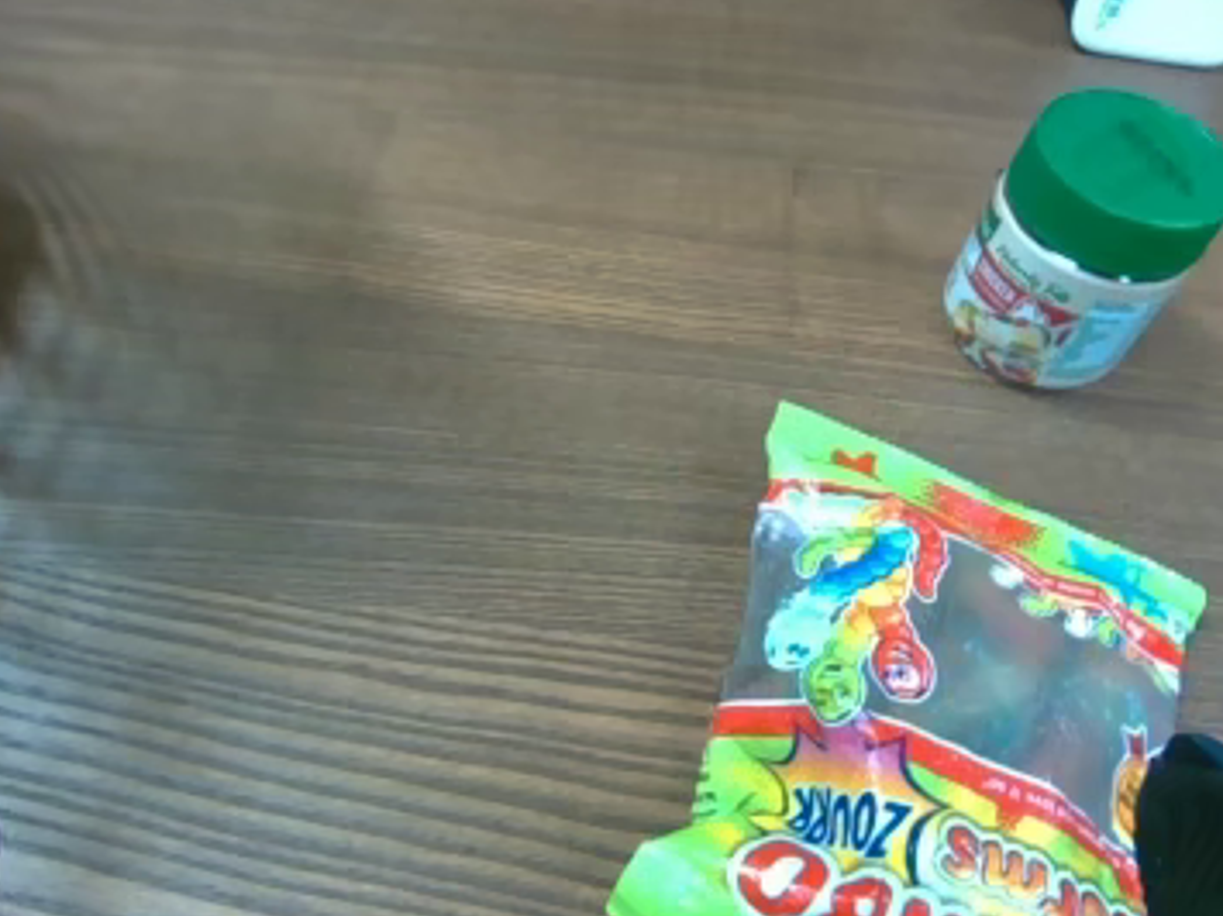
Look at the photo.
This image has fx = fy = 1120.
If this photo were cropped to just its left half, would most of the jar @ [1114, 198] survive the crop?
no

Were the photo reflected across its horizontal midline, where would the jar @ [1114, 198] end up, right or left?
right

